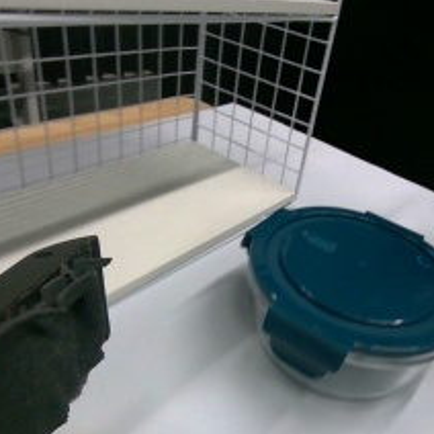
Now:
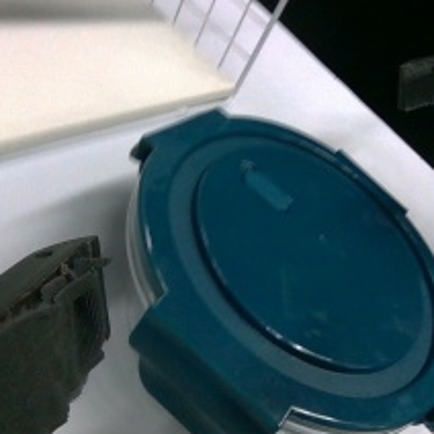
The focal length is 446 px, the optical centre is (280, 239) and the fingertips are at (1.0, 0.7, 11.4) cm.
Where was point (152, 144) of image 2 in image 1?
[251, 235]
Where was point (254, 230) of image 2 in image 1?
[317, 265]
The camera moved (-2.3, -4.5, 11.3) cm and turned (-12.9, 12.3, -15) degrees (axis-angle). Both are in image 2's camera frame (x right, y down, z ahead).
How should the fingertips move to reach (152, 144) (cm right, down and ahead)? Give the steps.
In image 1: (251, 235)
Lens distortion: small
Corrected for the turn = (251, 235) rotated by (12.9, -12.3, 15) degrees = (166, 110)
Disparity in y = 110 - 144 = -34 px
Pixels from centre = 110 - 239 = -129 px
Depth = (focal length * move down - pixels from centre * move ahead) / disparity = (446 * (-4.5) - (-129) * 11.3) / (-34) = (-2007 - (-1457.7)) / (-34) = -549.3 / (-34) = 16.2 cm
Right of the camera = (x - centre x) * depth / focal length = (152 - 280) * 16.2 / 446 = -4.6 cm
Down from the camera = (y - centre y) * depth / focal length = (144 - 239) * 16.2 / 446 = -3.5 cm
Offset = (right, down, depth) - fingertips = (-4.6, -3.5, 16.2) - (1.0, 0.7, 11.4) = (-5.6, -4.2, 4.8) cm
Between the fingers? no
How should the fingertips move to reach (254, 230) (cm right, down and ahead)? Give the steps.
In image 1: (317, 265)
Lens distortion: small
Corrected for the turn = (317, 265) rotated by (12.9, -12.3, 15) degrees = (227, 161)
Disparity in y = 161 - 230 = -69 px
Pixels from centre = 161 - 239 = -78 px
Depth = (focal length * move down - pixels from centre * move ahead) / disparity = (446 * (-4.5) - (-78) * 11.3) / (-69) = (-2007 - (-881.4)) / (-69) = -1125.6 / (-69) = 16.3 cm
Right of the camera = (x - centre x) * depth / focal length = (254 - 280) * 16.3 / 446 = -1.0 cm
Down from the camera = (y - centre y) * depth / focal length = (230 - 239) * 16.3 / 446 = -0.3 cm
Offset = (right, down, depth) - fingertips = (-1.0, -0.3, 16.3) - (1.0, 0.7, 11.4) = (-2.0, -1.0, 4.9) cm
Between the fingers? no
